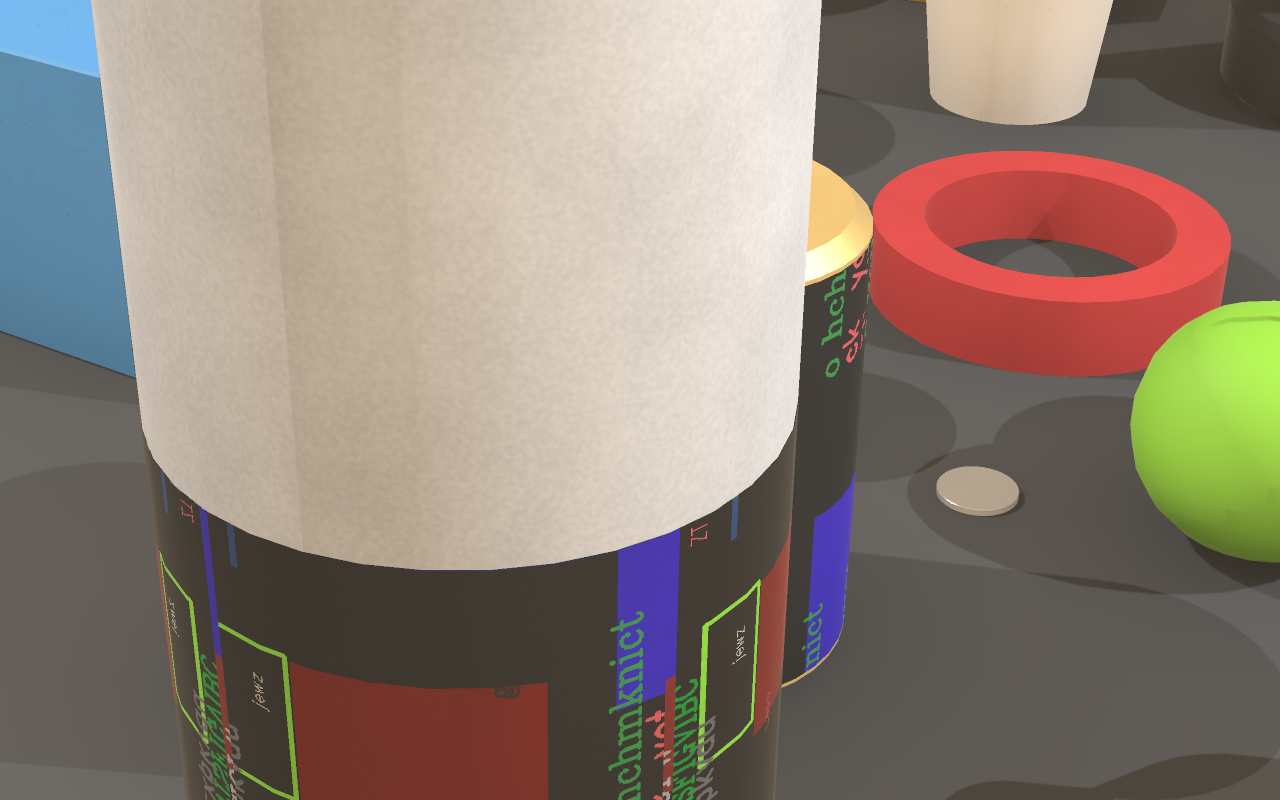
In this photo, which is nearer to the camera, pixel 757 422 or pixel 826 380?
pixel 757 422

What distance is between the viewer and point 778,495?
0.908ft

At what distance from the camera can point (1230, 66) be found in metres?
0.795

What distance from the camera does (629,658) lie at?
26.3 centimetres

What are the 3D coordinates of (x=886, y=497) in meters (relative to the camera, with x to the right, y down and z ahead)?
(0.064, 0.025, 0.553)

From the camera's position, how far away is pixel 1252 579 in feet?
1.715

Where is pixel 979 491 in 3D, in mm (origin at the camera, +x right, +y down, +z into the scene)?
(88, 24, 552)

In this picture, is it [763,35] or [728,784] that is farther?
[728,784]

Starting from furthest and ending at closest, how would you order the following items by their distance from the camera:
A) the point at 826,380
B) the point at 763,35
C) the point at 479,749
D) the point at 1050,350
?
the point at 1050,350 > the point at 826,380 > the point at 479,749 > the point at 763,35

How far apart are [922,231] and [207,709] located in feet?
1.296

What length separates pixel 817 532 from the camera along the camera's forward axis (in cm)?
46.1

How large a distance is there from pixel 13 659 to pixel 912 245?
0.285 metres

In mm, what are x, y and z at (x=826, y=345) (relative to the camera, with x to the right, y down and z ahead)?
(38, -11, 437)

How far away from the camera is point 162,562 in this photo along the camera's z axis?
11.06 inches

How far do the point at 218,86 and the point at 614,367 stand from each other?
0.054 metres

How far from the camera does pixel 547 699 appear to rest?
0.261m

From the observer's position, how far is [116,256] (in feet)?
1.910

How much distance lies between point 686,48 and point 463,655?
3.10 inches

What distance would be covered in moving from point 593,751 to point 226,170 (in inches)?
3.45

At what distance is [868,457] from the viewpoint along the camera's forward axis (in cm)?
57.0

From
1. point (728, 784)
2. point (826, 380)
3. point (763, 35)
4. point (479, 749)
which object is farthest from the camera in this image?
point (826, 380)

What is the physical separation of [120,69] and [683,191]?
6.5 centimetres
